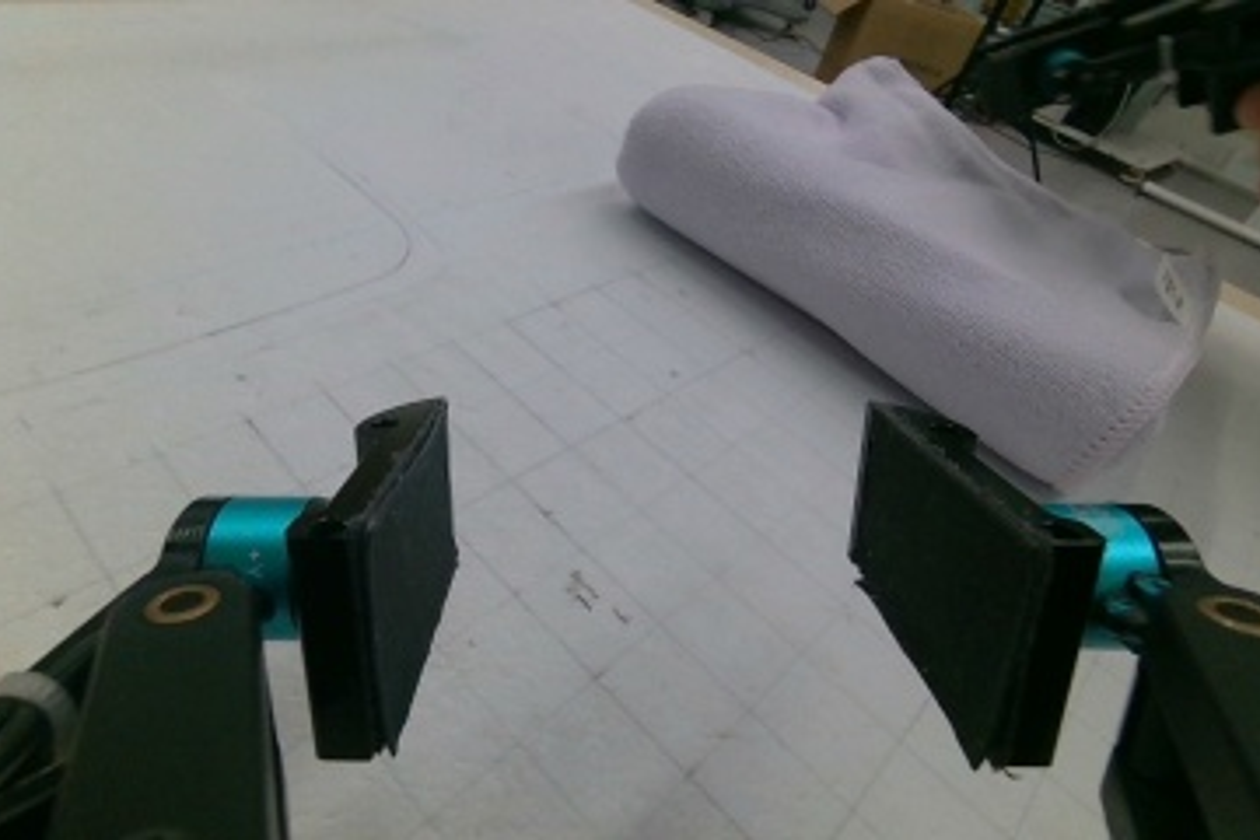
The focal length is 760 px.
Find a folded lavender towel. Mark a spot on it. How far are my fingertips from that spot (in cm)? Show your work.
Where the fingertips would meet: pixel (646, 470), depth: about 11.4 cm
Folded lavender towel: pixel (922, 264), depth: about 22.6 cm
Ahead = object depth - fingertip depth = 22.6 - 11.4 = 11.2 cm
Right of the fingertips: about 9.2 cm
Down from the fingertips: about -5.4 cm
Distance = sqrt(ahead^2 + right^2 + down^2) = sqrt(11.2^2 + 9.2^2 + (-5.4)^2) = 15.5 cm
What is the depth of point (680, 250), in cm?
28.0
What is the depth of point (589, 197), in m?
0.294
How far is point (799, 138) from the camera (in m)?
0.260
